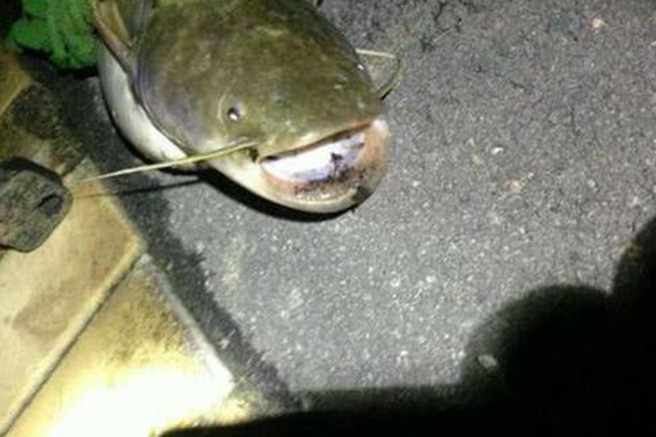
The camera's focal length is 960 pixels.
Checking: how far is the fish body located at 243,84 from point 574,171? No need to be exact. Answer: About 0.31 metres.
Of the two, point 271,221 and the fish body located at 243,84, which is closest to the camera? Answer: Pretty sure it's the fish body located at 243,84.
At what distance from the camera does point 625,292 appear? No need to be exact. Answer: Depth: 0.82 metres.
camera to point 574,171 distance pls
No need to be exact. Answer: Its depth is about 0.87 metres.
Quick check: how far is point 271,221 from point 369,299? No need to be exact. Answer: Approximately 0.13 metres.
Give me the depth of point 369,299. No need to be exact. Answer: Close to 0.92 metres.
